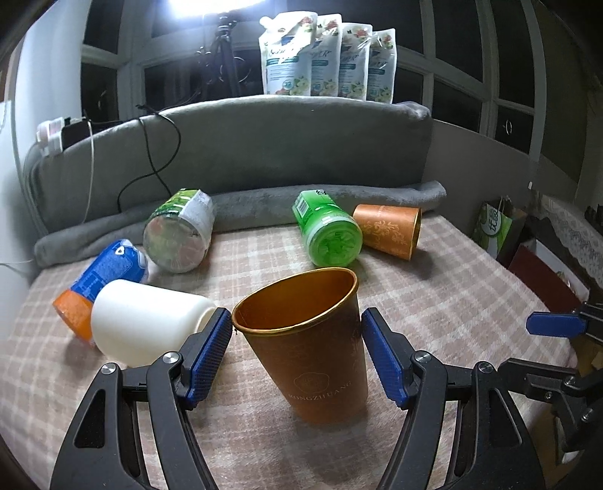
pixel (x=257, y=181) z distance from camera - 35.4 centimeters
closer: pixel (x=239, y=373) or pixel (x=452, y=273) - pixel (x=239, y=373)
pixel (x=397, y=176) vs pixel (x=441, y=258) depth delta - 12.5 centimeters
camera-to-pixel (x=253, y=323) distance - 12.7 centimeters
true distance pixel (x=441, y=258) to pixel (x=239, y=373) - 29.1 centimeters
real distance pixel (x=452, y=273) to pixel (x=281, y=141) - 31.0 centimeters
